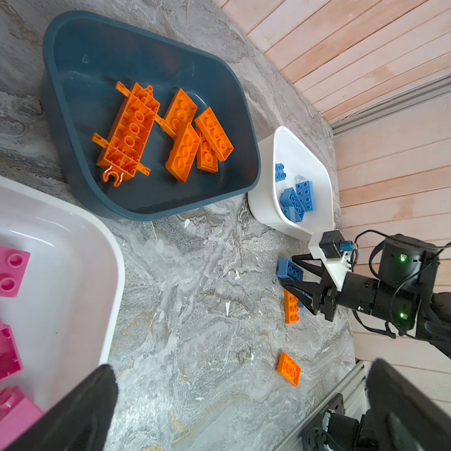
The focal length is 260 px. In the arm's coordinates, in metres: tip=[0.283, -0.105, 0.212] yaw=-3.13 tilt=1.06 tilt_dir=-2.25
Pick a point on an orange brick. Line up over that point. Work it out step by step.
Orange brick: at (290, 300)
Going straight down, the gripper lands at: (66, 338)
Gap right in the image ≈ 0.374 m
Gap up in the image ≈ 0.031 m
Image right, in the arm's axes = (cos(yaw), sin(yaw)) = (cos(-3.13), sin(-3.13)) = (-1.000, -0.012)
Image up, in the arm's axes = (-sin(yaw), cos(yaw)) = (0.012, -1.000)
Move = gap right × image right + gap up × image up = 0.374 × (-1.000, -0.012) + 0.031 × (0.012, -1.000) = (-0.374, -0.035) m
New position = tip + move = (0.283, -0.105) + (-0.374, -0.035) = (-0.091, -0.140) m
Length of the move = √((-0.374)² + (-0.035)²) = 0.376 m
Already lined up (within 0.02 m)? 0.376 ≥ 0.02, so no
